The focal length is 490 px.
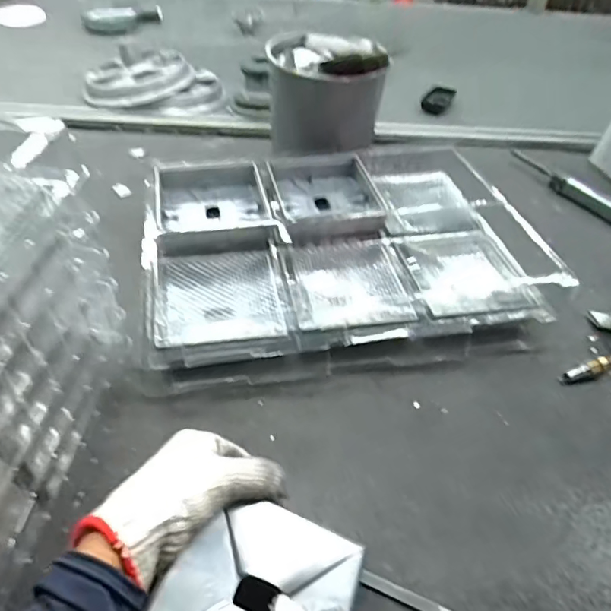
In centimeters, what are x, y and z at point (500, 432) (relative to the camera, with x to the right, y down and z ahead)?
(19.7, 12.8, 49.6)

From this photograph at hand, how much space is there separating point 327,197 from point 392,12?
1.149 meters

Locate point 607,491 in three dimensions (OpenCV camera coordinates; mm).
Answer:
(281, 173, 458)

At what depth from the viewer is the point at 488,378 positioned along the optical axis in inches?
21.18

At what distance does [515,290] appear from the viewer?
1.985 ft

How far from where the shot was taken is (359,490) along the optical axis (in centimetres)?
44.3

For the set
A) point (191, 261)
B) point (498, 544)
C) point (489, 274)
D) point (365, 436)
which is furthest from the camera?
point (489, 274)

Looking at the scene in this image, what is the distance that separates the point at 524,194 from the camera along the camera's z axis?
0.890 meters

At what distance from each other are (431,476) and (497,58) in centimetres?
117.6

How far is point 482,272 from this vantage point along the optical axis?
2.159 ft

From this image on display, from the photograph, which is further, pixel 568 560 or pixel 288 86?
pixel 288 86

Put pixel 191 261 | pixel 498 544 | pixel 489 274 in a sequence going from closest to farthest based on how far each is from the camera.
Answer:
pixel 498 544, pixel 191 261, pixel 489 274

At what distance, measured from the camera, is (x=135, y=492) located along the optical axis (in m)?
0.335

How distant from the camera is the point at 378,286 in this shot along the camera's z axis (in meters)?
0.588

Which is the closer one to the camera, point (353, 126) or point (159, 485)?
point (159, 485)

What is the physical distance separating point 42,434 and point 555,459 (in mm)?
457

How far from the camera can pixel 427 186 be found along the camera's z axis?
756 millimetres

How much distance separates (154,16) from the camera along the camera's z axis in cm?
132.1

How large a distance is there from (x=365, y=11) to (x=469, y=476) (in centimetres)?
152.5

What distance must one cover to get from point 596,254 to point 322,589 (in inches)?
27.81

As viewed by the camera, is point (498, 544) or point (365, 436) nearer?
point (498, 544)

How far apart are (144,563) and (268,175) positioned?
49.2cm

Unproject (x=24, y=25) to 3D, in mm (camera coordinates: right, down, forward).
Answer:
(-702, -700, 1231)
